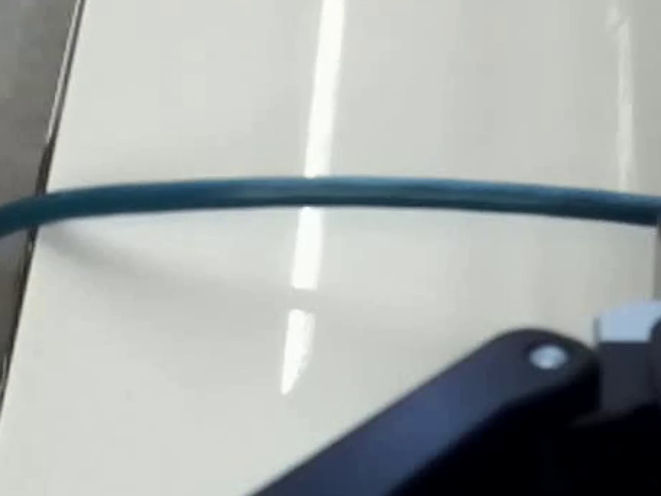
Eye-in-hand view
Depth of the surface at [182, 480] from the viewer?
Close to 12.0 inches.

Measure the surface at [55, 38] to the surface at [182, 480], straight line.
It's about 43.0 inches.

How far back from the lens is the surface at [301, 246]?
13.2 inches, roughly.

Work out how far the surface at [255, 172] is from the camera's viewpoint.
Depth: 13.4 inches.

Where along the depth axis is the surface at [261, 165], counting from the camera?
The depth is 13.5 inches.

